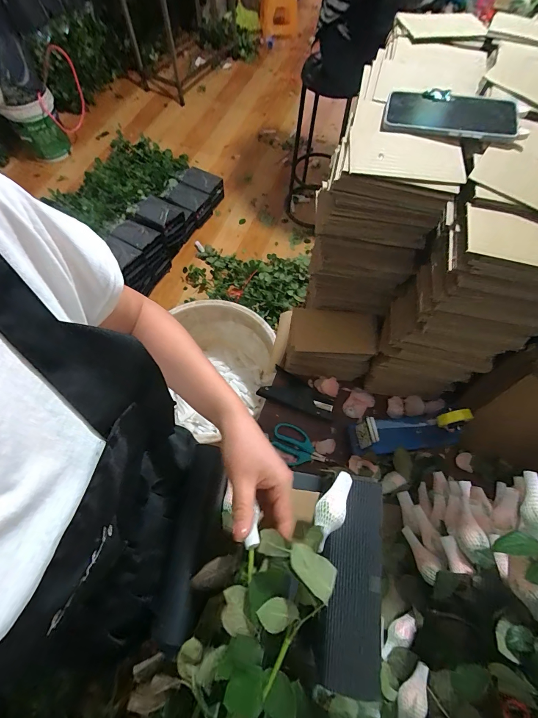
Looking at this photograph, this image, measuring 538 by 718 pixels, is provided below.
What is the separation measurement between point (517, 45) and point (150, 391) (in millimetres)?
689

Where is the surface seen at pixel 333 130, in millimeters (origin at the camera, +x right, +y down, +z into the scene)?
(463, -1626, 2274)

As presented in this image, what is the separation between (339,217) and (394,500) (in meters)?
0.479

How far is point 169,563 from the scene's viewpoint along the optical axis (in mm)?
415

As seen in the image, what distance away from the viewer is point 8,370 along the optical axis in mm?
199

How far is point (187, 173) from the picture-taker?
6.755 feet

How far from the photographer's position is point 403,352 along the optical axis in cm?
53.6

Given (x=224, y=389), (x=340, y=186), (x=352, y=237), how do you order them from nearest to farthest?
(x=224, y=389)
(x=340, y=186)
(x=352, y=237)

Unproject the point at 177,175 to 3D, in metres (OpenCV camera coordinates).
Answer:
(-0.594, -1.192, 2.073)

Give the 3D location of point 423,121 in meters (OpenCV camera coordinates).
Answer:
(0.207, -0.318, 0.428)

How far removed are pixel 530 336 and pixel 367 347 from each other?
0.741 ft

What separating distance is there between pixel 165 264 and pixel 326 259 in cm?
158.1

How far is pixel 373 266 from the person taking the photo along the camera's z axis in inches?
20.12

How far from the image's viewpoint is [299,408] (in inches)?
25.40

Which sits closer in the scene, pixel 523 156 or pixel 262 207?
pixel 523 156

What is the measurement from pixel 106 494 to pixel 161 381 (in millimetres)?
97

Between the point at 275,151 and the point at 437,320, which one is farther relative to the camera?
the point at 275,151

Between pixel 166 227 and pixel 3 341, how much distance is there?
1.708m

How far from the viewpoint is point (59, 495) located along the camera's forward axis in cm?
21.8

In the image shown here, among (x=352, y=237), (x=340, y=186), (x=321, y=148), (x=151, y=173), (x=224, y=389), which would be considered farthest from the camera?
(x=321, y=148)

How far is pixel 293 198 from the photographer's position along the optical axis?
2194 mm

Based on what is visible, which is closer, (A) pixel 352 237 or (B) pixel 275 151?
(A) pixel 352 237

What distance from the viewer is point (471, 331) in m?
0.438
